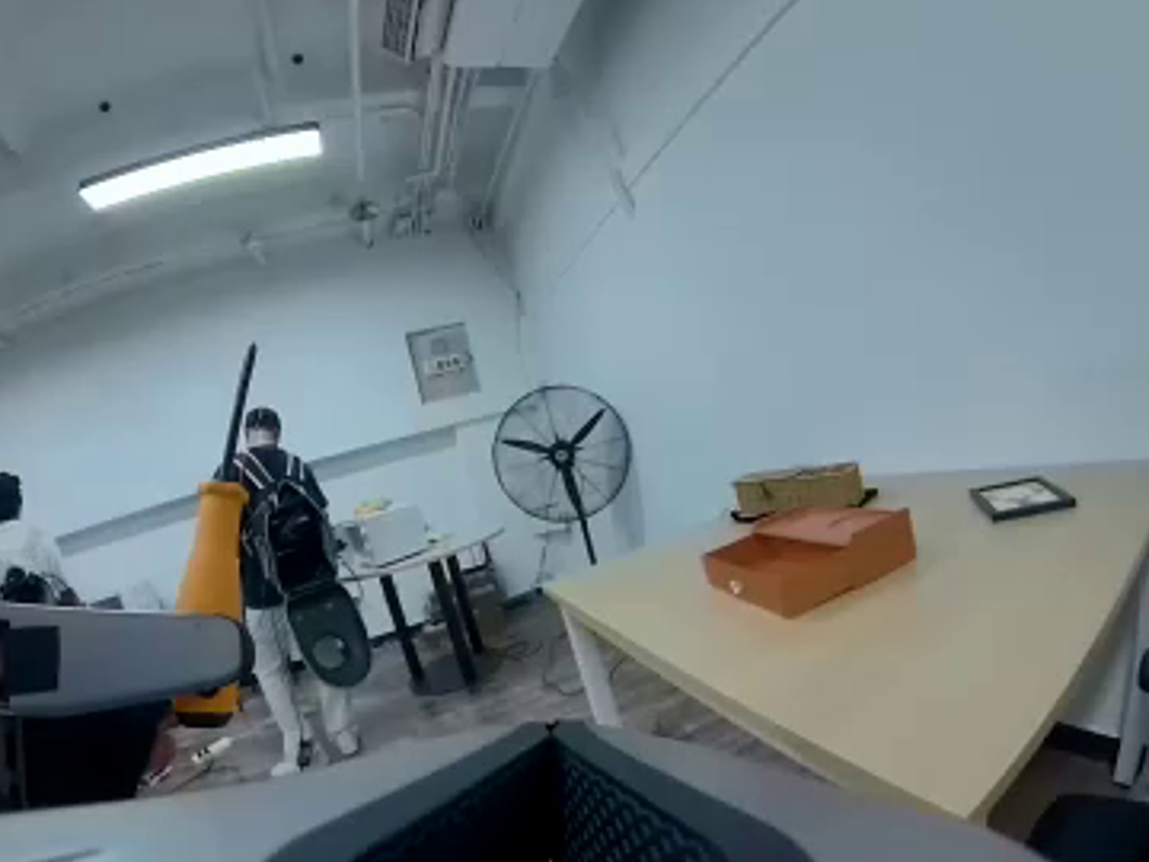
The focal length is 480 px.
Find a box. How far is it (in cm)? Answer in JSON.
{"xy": [837, 483], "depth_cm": 101.0}
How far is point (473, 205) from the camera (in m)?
3.411
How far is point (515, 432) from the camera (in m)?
2.705
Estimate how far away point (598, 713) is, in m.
1.137
